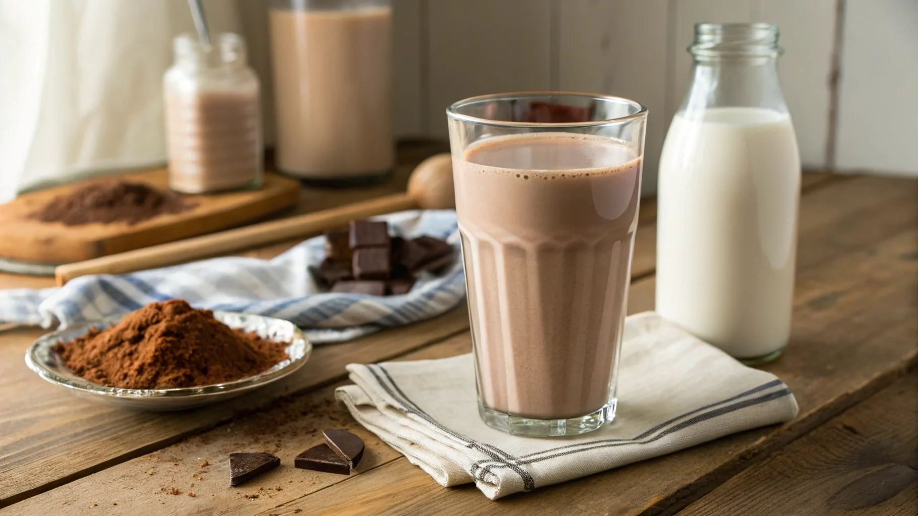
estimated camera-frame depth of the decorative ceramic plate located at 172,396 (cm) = 67
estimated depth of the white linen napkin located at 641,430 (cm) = 66
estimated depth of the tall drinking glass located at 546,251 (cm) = 63
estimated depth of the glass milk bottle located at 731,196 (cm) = 73
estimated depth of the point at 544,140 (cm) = 63
